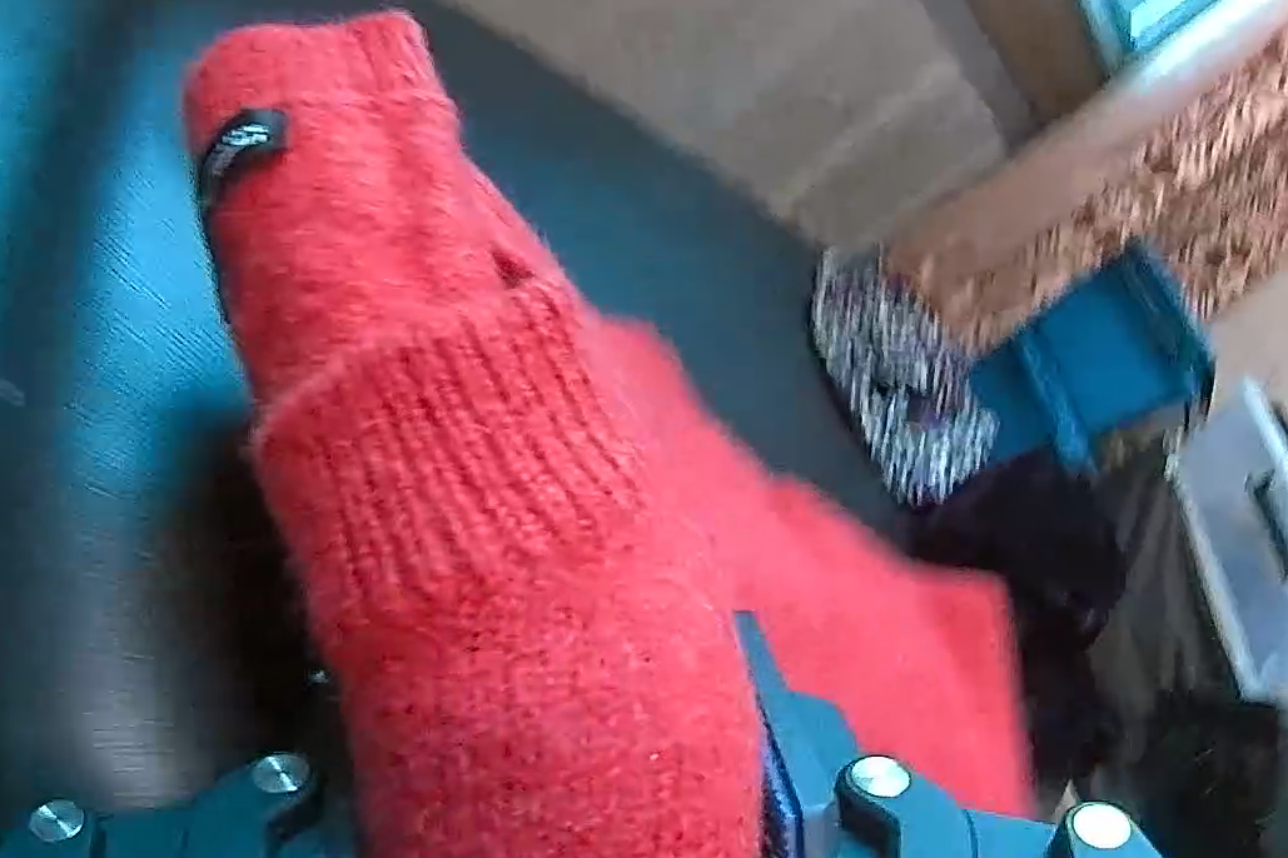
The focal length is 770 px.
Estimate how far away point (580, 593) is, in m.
0.080
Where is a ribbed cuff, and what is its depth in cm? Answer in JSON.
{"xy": [466, 443], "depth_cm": 8.4}
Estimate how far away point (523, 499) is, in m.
0.083
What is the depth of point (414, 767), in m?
0.070
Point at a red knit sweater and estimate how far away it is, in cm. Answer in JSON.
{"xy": [528, 539], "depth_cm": 8.1}
